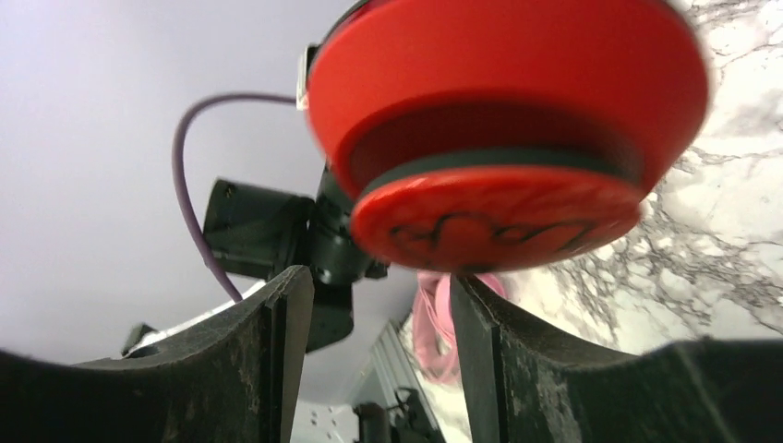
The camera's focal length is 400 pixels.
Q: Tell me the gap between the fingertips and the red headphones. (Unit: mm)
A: 95 mm
